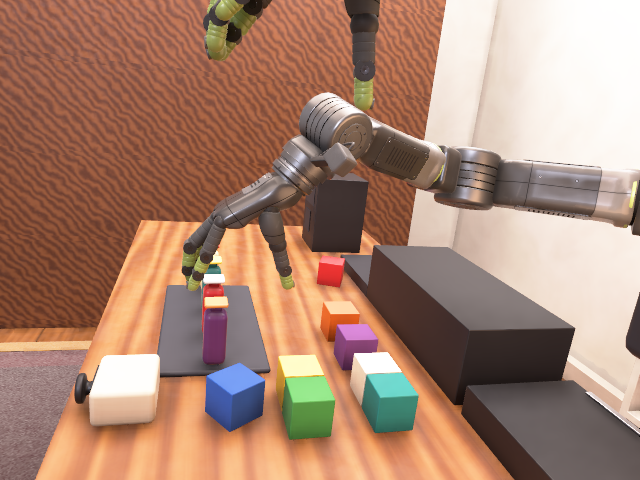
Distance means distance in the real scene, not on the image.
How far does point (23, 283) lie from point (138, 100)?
1021 millimetres

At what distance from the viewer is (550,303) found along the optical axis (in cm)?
267.6

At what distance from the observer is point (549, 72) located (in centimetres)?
273.7

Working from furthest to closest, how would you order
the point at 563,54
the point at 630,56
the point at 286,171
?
1. the point at 563,54
2. the point at 630,56
3. the point at 286,171

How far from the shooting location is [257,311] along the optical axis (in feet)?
3.31

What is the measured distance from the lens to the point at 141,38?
2.11 meters

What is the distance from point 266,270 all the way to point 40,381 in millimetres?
1271

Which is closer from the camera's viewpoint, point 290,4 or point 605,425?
point 605,425

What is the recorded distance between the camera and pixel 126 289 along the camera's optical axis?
1047mm

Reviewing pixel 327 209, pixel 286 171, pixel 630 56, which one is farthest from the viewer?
pixel 630 56

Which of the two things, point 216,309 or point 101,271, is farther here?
point 101,271

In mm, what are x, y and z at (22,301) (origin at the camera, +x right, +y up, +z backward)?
(-1416, -293, -2314)

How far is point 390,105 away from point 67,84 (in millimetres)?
1491

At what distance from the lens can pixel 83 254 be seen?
231.7cm

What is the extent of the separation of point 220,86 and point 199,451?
6.335ft

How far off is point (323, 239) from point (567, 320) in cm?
175.7

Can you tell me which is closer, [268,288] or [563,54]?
[268,288]

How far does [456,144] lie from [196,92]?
1.97 m

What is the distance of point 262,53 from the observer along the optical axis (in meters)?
2.25

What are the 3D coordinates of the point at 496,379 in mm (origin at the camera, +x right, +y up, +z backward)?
(275, -218, -758)

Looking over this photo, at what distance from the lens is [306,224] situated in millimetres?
1490

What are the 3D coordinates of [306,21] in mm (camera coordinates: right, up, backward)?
(-62, 1011, -2249)

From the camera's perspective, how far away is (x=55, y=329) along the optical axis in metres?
2.38
